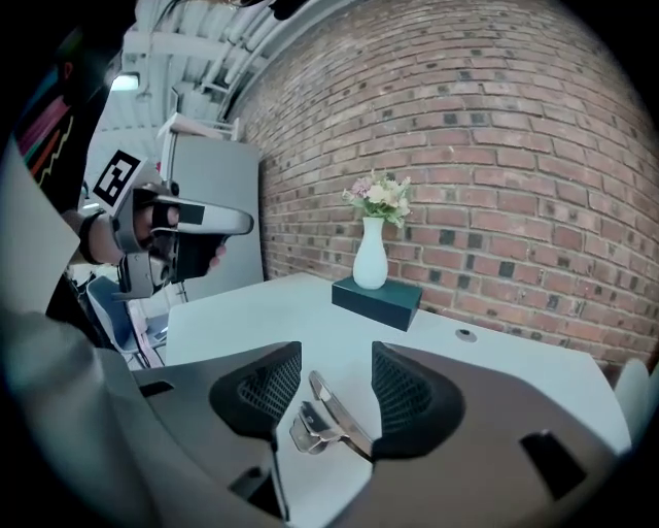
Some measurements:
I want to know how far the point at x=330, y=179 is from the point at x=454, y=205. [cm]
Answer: 47.8
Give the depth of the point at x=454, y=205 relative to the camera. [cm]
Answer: 35.1
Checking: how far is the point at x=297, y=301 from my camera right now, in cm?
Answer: 52.2
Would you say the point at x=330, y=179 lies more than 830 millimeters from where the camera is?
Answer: No
